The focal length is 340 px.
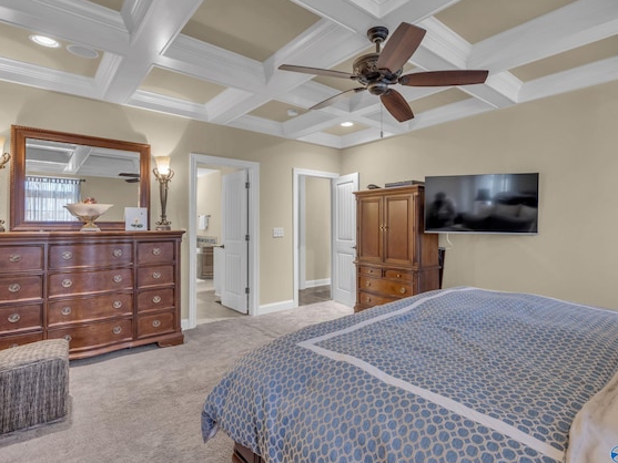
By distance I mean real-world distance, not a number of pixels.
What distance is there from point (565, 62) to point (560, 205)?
53.4 inches

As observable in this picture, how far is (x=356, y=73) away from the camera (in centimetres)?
220

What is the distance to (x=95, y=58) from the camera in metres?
3.13

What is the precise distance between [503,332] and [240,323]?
3.55 metres

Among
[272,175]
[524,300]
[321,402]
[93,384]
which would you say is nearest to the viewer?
[321,402]

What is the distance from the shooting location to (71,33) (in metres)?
2.47

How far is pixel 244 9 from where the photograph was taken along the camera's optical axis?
2.41m

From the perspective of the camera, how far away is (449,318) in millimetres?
1771

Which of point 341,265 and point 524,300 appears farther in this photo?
point 341,265

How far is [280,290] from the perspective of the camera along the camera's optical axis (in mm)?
5179

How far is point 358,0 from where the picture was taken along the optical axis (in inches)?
82.8

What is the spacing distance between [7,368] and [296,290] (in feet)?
11.9

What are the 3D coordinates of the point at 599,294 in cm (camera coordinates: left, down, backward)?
(-277, 60, -309)

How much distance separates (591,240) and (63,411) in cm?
458

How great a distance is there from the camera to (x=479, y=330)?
5.19 feet

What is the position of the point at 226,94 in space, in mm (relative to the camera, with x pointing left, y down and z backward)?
(934, -1569, -3915)

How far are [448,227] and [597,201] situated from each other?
1.38 meters

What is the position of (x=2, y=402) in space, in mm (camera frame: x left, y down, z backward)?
(1879, 1055, -2151)

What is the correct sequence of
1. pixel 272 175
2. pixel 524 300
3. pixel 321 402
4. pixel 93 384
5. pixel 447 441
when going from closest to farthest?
pixel 447 441 → pixel 321 402 → pixel 524 300 → pixel 93 384 → pixel 272 175

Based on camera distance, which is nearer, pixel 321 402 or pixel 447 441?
pixel 447 441

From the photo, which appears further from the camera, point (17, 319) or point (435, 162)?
point (435, 162)

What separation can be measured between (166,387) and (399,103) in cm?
289

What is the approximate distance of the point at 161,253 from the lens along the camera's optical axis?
144 inches
